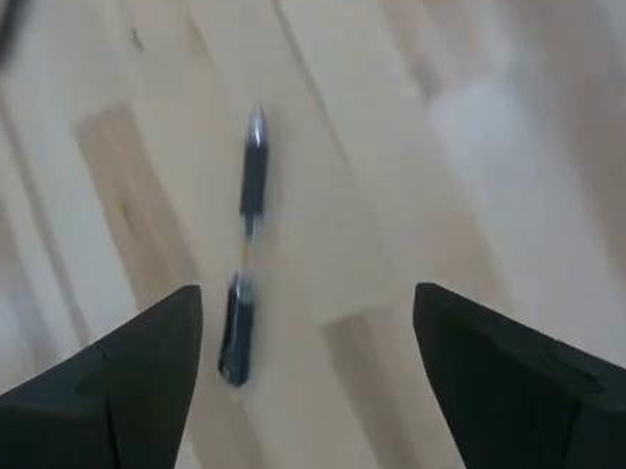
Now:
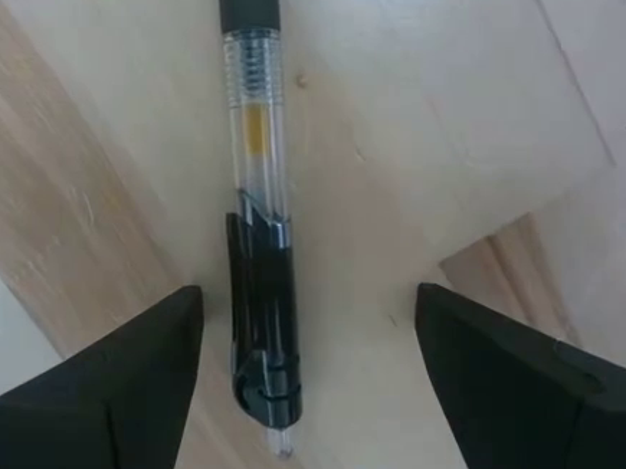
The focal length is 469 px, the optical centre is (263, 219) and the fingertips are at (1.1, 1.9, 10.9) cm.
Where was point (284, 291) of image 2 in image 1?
[247, 322]
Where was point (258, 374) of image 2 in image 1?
[228, 358]
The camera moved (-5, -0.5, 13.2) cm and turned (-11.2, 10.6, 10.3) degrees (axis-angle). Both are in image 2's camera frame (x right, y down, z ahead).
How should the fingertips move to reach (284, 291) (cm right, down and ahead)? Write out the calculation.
In image 1: (247, 322)
Lens distortion: small
Corrected for the turn = (247, 322) rotated by (11.2, -10.6, -10.3) degrees = (171, 239)
Parallax in x = 171 - 284 = -113 px
Pixels from centre = 171 - 263 = -92 px
Depth = (focal length · move right - pixels from centre · move ahead) / parallax = (469 · (-5) - (-92) · 13.2) / (-113) = (-2345 - (-1214.4)) / (-113) = -1130.6 / (-113) = 10.0 cm
Right of the camera = (x - centre x) · depth / focal length = (284 - 263) · 10.0 / 469 = 0.4 cm
Down from the camera = (y - centre y) · depth / focal length = (291 - 219) · 10.0 / 469 = 1.5 cm
Offset = (right, down, depth) - fingertips = (0.4, 1.5, 10.0) - (1.1, 1.9, 10.9) = (-0.7, -0.4, -0.9) cm
Between the fingers? yes
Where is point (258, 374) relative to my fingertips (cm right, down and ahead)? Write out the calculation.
In image 1: (228, 358)
Lens distortion: small
Corrected for the turn = (228, 358) rotated by (11.2, -10.6, -10.3) degrees = (159, 277)
Parallax in x = 159 - 258 = -99 px
Pixels from centre = 159 - 263 = -104 px
Depth = (focal length · move right - pixels from centre · move ahead) / parallax = (469 · (-5) - (-104) · 13.2) / (-99) = (-2345 - (-1372.8)) / (-99) = -972.2 / (-99) = 9.8 cm
Right of the camera = (x - centre x) · depth / focal length = (258 - 263) · 9.8 / 469 = -0.1 cm
Down from the camera = (y - centre y) · depth / focal length = (374 - 219) · 9.8 / 469 = 3.2 cm
Offset = (right, down, depth) - fingertips = (-0.1, 3.2, 9.8) - (1.1, 1.9, 10.9) = (-1.2, 1.3, -1.1) cm
Between the fingers? yes
